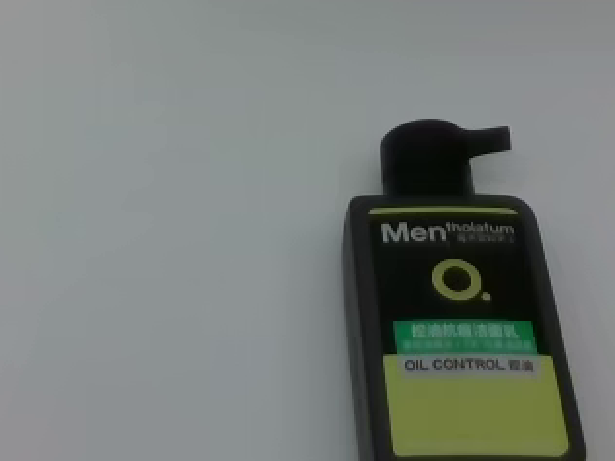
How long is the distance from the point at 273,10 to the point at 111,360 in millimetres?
181

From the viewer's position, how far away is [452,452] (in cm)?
36.6

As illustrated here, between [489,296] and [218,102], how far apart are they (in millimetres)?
149

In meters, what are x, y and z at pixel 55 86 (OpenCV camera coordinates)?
(-0.104, -0.060, 0.482)

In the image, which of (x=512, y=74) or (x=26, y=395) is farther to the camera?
(x=512, y=74)

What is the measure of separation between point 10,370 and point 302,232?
120mm

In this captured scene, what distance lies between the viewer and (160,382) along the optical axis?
1.352 feet

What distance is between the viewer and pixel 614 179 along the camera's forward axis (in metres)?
0.472

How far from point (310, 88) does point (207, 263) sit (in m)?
0.095

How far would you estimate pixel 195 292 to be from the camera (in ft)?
1.419

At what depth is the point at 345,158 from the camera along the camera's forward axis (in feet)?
1.544

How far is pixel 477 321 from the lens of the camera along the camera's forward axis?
390 millimetres

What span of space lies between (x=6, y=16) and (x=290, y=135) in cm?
13.7

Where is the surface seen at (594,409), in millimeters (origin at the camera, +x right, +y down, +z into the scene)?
(98, 61, 418)

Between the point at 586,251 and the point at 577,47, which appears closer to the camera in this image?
the point at 586,251

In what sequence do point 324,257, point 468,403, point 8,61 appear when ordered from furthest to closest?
1. point 8,61
2. point 324,257
3. point 468,403

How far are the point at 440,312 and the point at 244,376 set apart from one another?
74mm

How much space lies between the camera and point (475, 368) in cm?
38.1

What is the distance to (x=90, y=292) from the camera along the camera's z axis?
0.430 meters

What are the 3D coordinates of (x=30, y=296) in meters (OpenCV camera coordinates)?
(-0.101, 0.024, 0.427)

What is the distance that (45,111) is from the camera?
47.4cm

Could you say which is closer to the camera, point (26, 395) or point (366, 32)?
point (26, 395)

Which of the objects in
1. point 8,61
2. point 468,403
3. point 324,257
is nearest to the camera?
point 468,403
